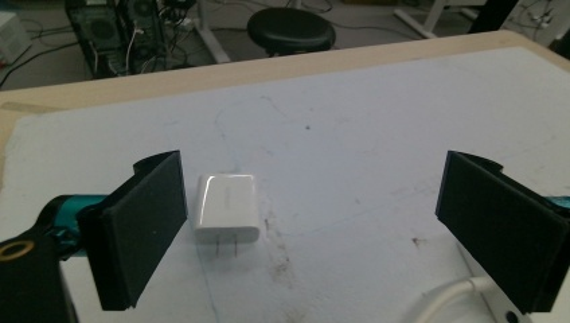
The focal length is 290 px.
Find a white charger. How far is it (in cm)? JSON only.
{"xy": [226, 221], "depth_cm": 20.6}
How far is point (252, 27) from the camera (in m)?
0.995
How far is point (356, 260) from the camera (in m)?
0.229
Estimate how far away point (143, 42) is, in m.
1.366
